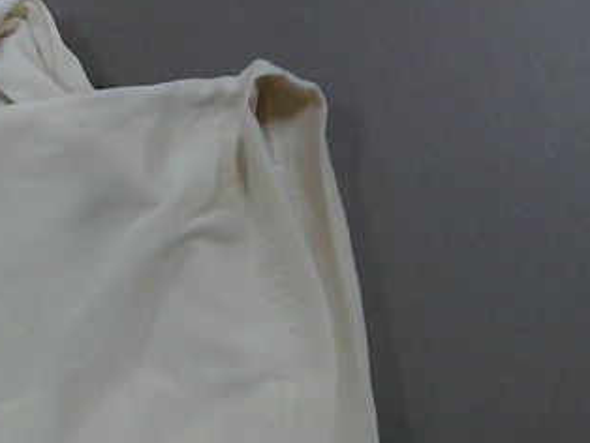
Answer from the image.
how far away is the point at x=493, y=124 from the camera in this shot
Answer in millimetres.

275

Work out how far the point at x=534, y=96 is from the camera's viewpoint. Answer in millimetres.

275

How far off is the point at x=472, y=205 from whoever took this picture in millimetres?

270

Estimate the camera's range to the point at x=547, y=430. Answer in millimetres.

249

